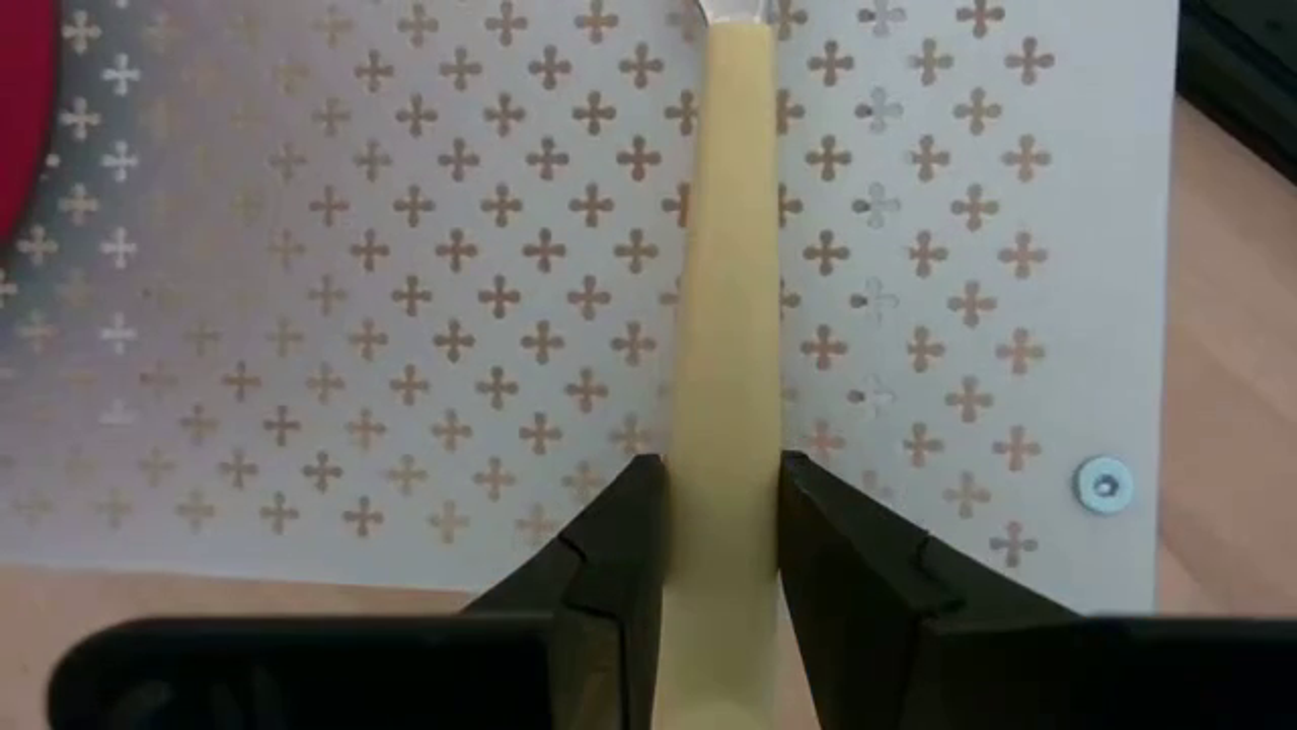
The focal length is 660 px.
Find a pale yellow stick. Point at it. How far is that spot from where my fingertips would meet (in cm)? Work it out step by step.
Where the fingertips would meet: at (715, 482), depth ~ 10.9 cm
Pale yellow stick: at (722, 449), depth ~ 9.8 cm
Forward = object depth - fingertip depth = 9.8 - 10.9 = -1.1 cm
Right of the fingertips ~ 0.0 cm
Down from the fingertips ~ -0.7 cm
Straight-line distance = sqrt(forward**2 + right**2 + down**2) = sqrt((-1.1)**2 + 0.0**2 + (-0.7)**2) = 1.3 cm
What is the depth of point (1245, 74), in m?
0.219
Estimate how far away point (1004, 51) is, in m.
0.108
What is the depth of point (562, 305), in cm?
11.4
